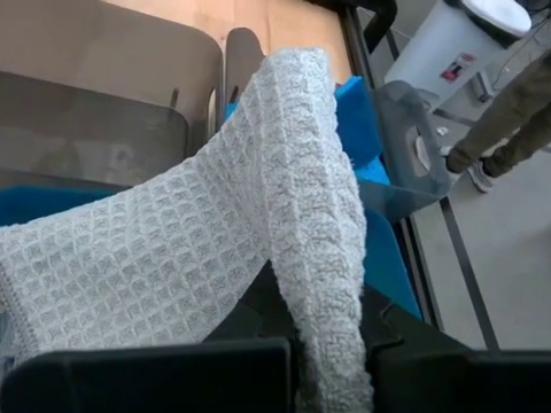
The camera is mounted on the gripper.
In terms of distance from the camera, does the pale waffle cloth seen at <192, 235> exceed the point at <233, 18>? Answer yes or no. No
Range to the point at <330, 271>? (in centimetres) 7 centimetres or so.
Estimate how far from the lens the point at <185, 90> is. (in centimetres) 32 centimetres or so.
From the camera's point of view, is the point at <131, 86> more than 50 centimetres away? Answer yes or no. No
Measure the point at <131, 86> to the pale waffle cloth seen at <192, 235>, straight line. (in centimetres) 24 centimetres
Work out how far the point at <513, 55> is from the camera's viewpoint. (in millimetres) 3034 millimetres, roughly.
